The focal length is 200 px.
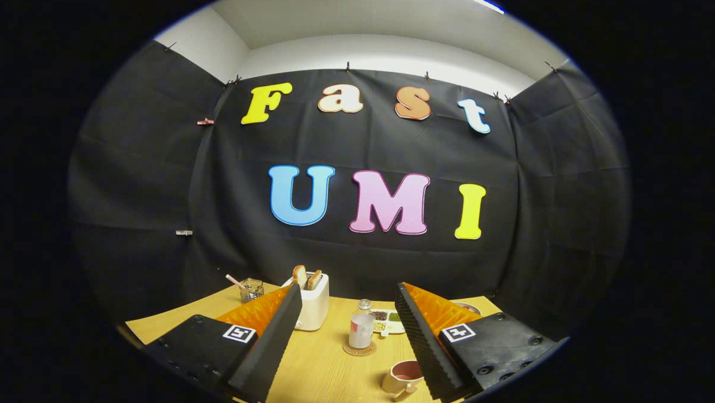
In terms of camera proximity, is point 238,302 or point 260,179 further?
point 260,179

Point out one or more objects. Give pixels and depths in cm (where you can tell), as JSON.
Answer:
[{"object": "bowl", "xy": [469, 307]}, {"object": "white toaster", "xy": [313, 302], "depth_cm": 46.4}, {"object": "white divided dish", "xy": [388, 322], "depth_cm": 52.1}, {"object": "round coaster", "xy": [359, 352], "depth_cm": 35.1}, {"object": "cup", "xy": [404, 377]}, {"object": "small wire basket", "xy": [251, 290]}]

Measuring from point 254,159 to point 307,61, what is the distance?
869mm

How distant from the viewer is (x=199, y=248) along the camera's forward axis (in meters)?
0.812

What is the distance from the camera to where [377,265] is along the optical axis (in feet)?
2.710

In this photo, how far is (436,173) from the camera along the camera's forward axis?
87.0 cm

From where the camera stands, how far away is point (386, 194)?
2.795ft

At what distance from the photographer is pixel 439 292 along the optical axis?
0.821 meters

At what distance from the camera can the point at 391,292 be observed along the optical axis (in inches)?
32.11

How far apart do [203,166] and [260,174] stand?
16.33 inches

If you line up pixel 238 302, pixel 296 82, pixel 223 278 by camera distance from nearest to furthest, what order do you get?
pixel 238 302 → pixel 223 278 → pixel 296 82

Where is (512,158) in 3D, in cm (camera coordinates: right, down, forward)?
(95.4, -30.7, 89.3)

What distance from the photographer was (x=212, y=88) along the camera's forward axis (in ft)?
2.634

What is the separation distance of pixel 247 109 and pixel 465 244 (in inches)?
57.36

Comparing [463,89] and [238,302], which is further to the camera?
[463,89]

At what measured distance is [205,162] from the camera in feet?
2.798

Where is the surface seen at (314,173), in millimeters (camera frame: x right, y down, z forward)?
(-193, -148, 861)

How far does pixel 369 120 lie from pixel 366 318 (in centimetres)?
92.8
